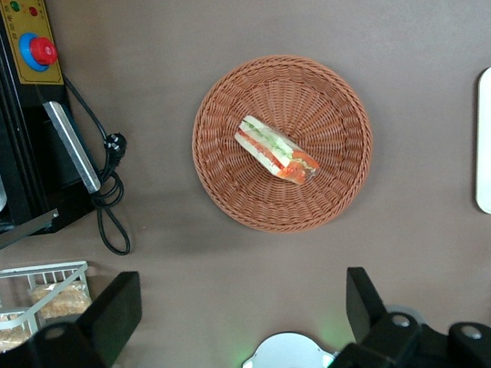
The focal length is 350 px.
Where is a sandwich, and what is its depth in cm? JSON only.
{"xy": [275, 151], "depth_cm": 51.8}
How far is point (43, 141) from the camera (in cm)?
54.4
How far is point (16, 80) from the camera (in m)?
0.494
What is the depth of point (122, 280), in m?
0.134
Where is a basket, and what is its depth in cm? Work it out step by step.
Location: (225, 195)
Edge pixels: (192, 138), (371, 149)
Size in pixels = sqrt((371 - 192)^2 + (149 - 138)^2) = 179 px
True size ≈ 29.3 cm
Distance = focal length * true size / size in pixels = 350 * 29.3 / 179 = 57.3 cm
